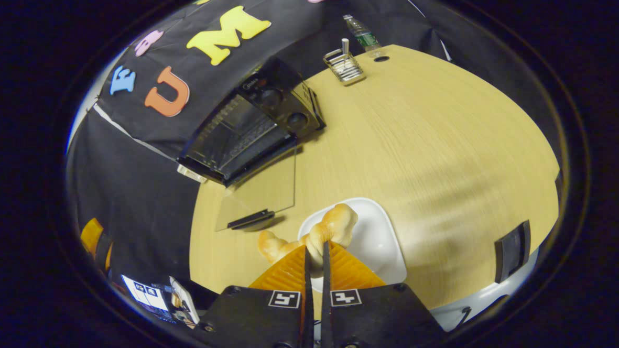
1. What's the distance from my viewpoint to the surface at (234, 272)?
30.4 cm
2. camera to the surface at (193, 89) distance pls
60.1 cm
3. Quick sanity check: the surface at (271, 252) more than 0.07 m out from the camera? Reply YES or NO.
YES
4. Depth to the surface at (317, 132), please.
36.3 cm
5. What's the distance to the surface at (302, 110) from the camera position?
29.9 cm
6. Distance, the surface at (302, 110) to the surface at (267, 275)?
30.0 cm
